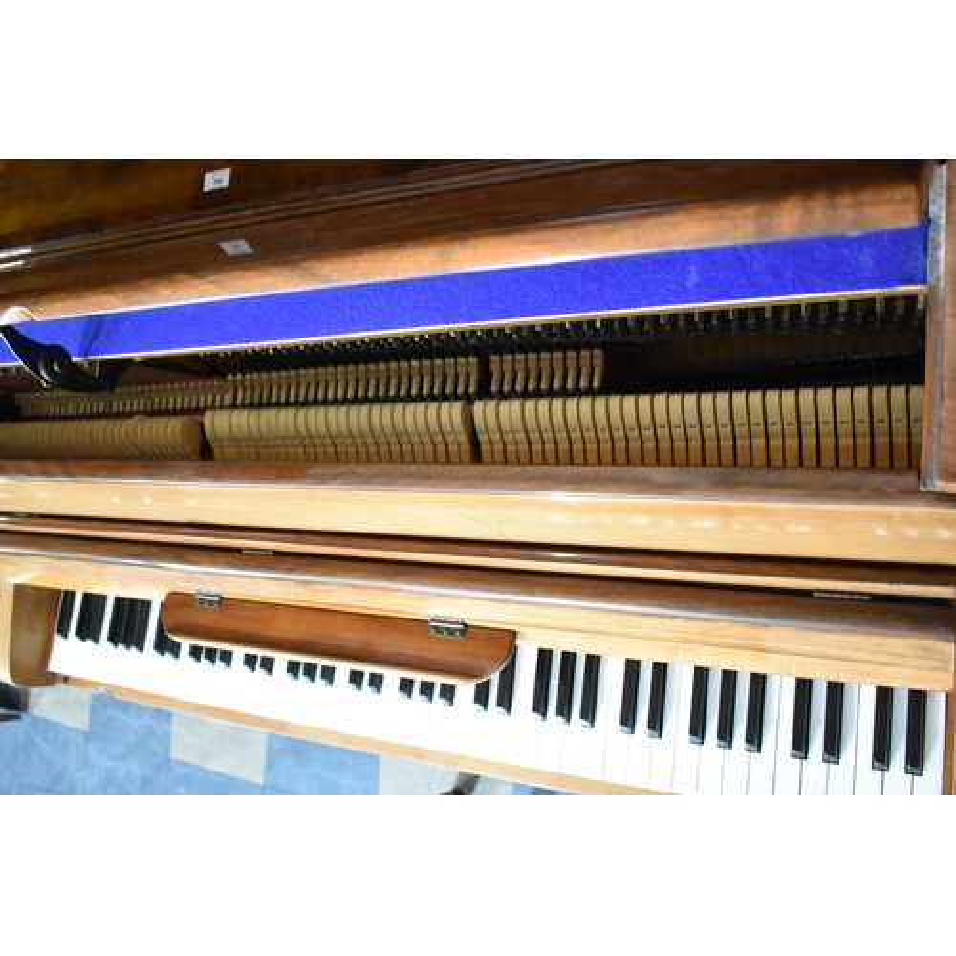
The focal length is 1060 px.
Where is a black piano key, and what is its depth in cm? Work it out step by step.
Location: (914, 733)
Opposite edges: (914, 775), (916, 691)
Size in pixels = sqrt((916 - 914)^2 + (775 - 691)^2) = 84 px
Actual size: about 7.8 cm
Depth = focal length * actual size / size in pixels = 1060 * 7.8 / 84 = 98.4 cm
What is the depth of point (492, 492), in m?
0.92
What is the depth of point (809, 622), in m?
0.92
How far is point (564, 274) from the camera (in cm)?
83.5
